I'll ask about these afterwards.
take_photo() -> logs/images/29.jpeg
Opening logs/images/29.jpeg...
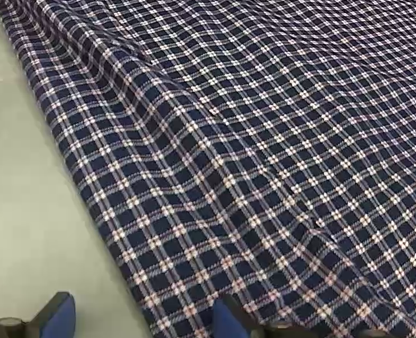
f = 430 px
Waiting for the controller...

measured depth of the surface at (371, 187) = 21.0 centimetres
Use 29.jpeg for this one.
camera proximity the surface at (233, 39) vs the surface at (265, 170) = the surface at (265, 170)
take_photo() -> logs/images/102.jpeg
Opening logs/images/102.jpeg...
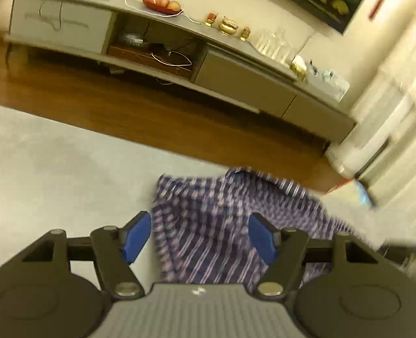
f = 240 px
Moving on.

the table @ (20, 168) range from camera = 20.4 centimetres
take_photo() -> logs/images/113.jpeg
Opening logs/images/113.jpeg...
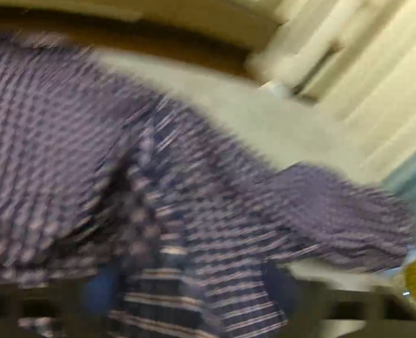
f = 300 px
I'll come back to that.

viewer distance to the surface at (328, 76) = 160.6 centimetres
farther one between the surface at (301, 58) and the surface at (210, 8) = the surface at (301, 58)
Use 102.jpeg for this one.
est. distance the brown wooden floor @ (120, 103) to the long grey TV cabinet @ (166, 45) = 44.3 centimetres
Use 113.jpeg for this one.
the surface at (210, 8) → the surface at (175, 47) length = 26.4 centimetres
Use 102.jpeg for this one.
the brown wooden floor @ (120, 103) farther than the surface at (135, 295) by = 102.2 centimetres
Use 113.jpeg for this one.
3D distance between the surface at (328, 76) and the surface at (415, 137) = 61.3 centimetres
